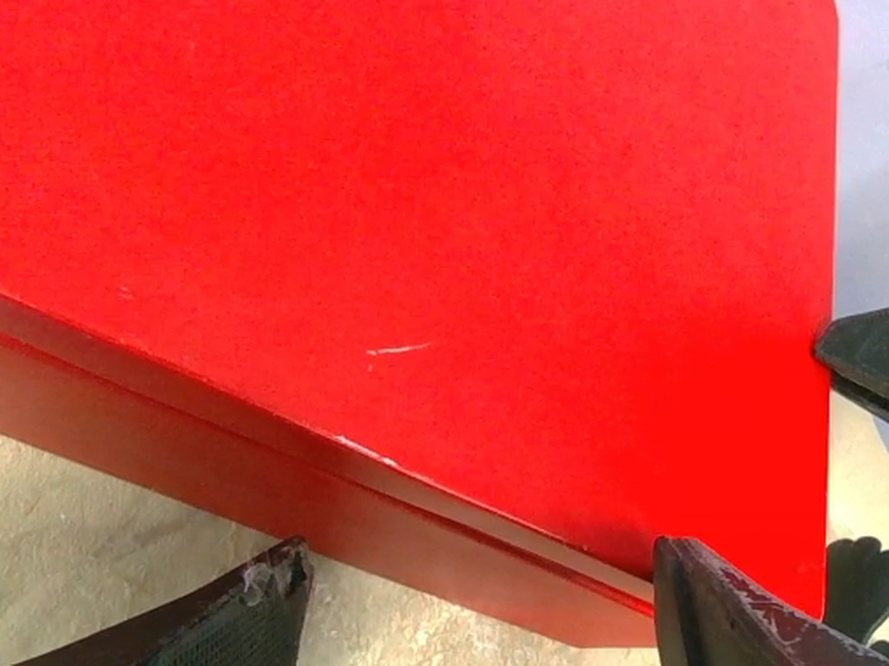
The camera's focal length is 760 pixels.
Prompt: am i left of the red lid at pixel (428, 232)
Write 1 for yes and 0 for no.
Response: 0

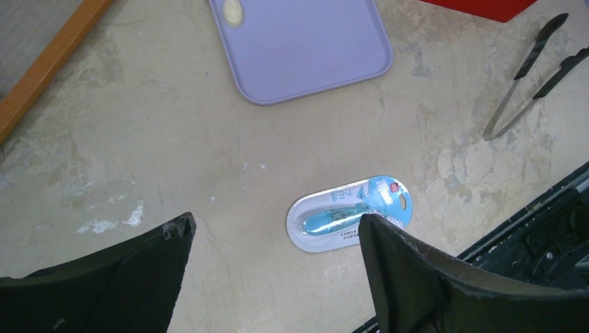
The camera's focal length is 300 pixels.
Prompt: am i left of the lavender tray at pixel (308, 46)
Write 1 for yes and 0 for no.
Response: 1

